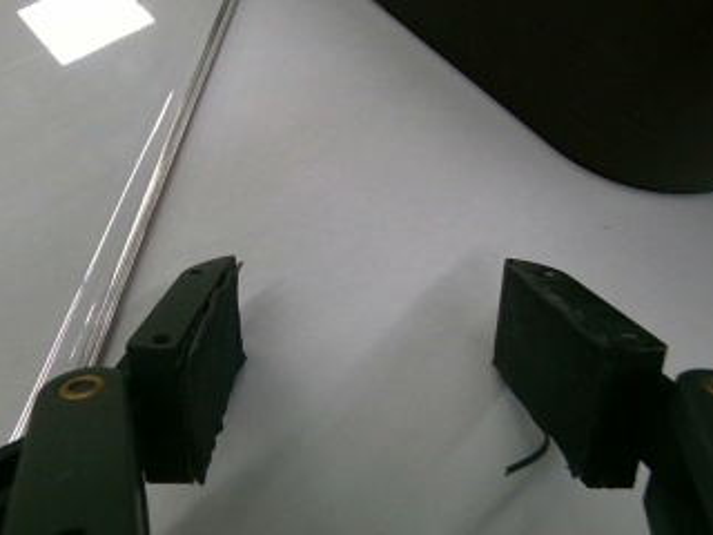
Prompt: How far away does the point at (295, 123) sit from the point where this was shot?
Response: 13.4cm

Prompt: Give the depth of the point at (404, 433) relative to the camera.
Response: 10.3cm

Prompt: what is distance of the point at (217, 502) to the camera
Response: 9.5cm

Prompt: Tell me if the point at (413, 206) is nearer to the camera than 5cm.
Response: Nope

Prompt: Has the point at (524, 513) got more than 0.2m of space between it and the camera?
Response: Nope

